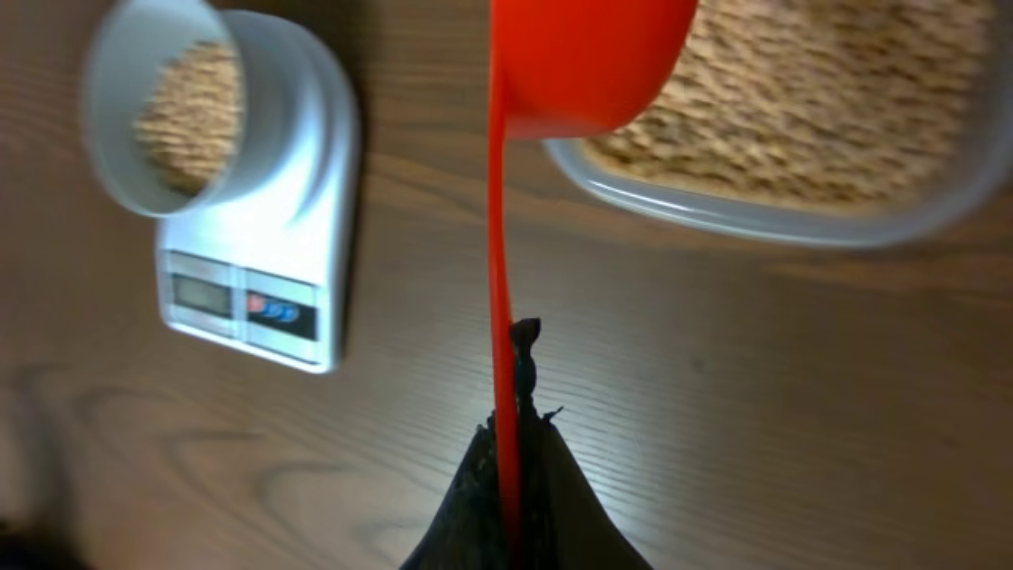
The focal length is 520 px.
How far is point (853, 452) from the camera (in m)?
0.245
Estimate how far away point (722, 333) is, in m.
0.262
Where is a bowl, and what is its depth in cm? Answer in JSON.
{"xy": [152, 29], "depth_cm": 28.8}
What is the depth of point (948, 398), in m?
0.230
